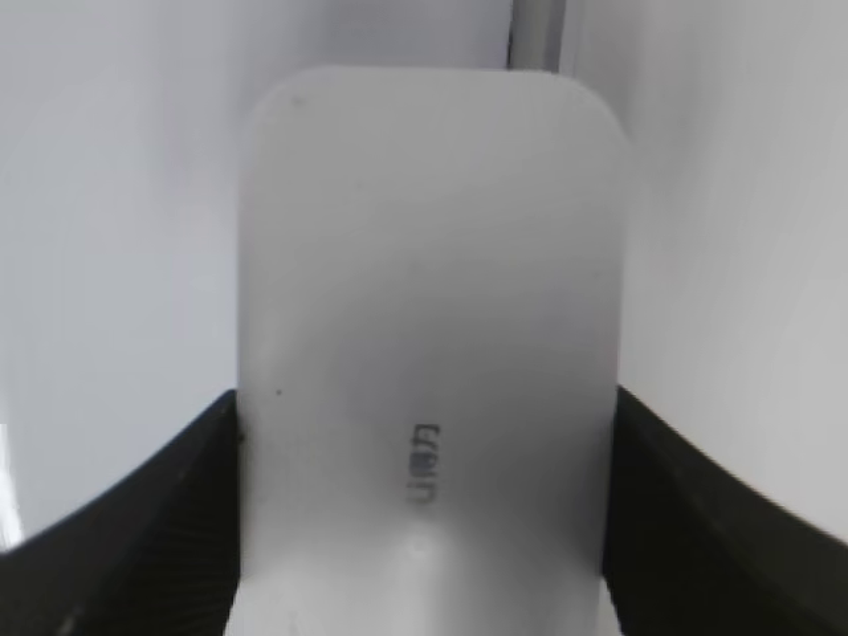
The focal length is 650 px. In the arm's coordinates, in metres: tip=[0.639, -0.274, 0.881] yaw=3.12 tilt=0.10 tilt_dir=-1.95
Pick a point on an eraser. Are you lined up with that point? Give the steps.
Eraser: at (431, 333)
Going straight down, the gripper lands at: (420, 430)
Error right in the image ≈ 0.000 m
Error up in the image ≈ 0.024 m
Image right, in the arm's axes = (cos(yaw), sin(yaw)) = (cos(3.12), sin(3.12)) = (-1.000, 0.022)
Image up, in the arm's axes = (-sin(yaw), cos(yaw)) = (-0.022, -1.000)
Move = error right · image right + error up · image up = 0.000 · (-1.000, 0.022) + 0.024 · (-0.022, -1.000) = (-0.001, -0.024) m
Target = tip + move = (0.639, -0.274) + (-0.001, -0.024) = (0.638, -0.298) m
Length of the move = √((-0.001)² + (-0.024)²) = 0.024 m
Lined up (within 0.02 m)? 0.024 ≥ 0.02, so no
